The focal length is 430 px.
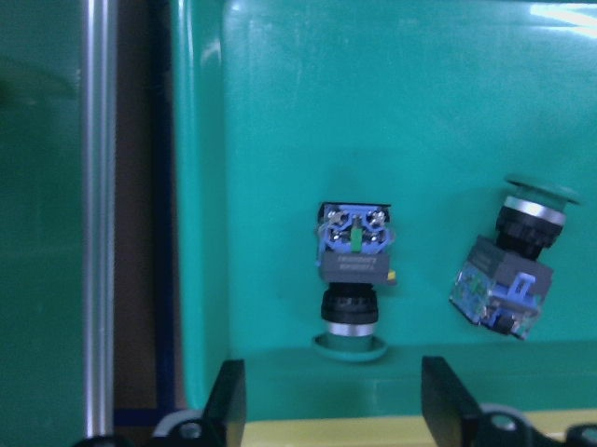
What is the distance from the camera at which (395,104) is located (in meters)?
0.24

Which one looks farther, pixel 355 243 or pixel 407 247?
pixel 407 247

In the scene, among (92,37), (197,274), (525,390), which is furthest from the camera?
(525,390)

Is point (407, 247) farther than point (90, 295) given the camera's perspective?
Yes

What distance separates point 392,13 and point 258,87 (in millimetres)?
82

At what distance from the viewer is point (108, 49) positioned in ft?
0.57

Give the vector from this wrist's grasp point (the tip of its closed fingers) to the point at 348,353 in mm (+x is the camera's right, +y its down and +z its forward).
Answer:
(13, 12, 73)

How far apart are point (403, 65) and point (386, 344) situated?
157 mm

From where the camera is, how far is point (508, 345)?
0.830 feet

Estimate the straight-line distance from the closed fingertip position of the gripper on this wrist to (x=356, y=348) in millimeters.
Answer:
75

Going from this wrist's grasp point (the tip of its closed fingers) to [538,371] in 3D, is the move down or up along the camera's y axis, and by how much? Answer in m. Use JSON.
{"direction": "down", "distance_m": 0.023}

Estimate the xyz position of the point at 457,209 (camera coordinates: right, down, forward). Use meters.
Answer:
(0.088, -0.006, 0.246)

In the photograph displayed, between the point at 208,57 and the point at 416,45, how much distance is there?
0.366 feet

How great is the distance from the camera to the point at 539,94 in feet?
0.79

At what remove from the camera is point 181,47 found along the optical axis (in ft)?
0.65

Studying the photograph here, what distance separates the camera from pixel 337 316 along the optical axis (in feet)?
0.73

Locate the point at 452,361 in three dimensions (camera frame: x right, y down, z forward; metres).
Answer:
(0.083, 0.079, 0.241)

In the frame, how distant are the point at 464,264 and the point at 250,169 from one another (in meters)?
0.13

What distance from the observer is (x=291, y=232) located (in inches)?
9.59

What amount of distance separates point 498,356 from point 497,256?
65 mm

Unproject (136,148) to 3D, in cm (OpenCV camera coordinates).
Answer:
(-9.0, -3.9, 23.3)

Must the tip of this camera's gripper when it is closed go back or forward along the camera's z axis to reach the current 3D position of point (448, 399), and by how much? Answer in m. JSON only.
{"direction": "back", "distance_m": 0.034}

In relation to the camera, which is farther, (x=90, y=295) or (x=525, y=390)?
(x=525, y=390)

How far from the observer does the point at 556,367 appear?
0.24 m

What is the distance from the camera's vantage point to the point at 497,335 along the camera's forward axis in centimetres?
25.3

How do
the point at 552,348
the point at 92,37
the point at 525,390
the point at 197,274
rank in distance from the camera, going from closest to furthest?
the point at 92,37 < the point at 197,274 < the point at 525,390 < the point at 552,348

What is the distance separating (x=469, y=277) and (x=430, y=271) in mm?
22
